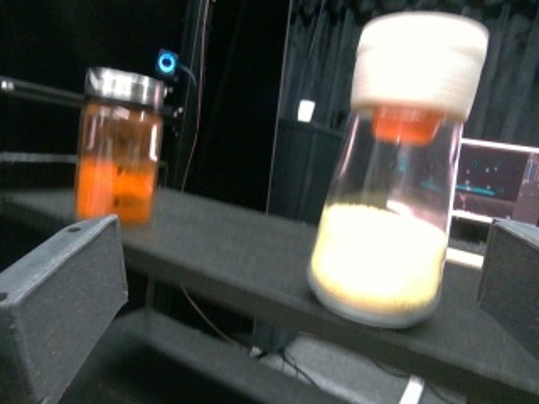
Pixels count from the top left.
closest between the metal lid and the white cap	The white cap
the metal lid near (123, 86) ↔ the white cap near (420, 64) distance	18cm
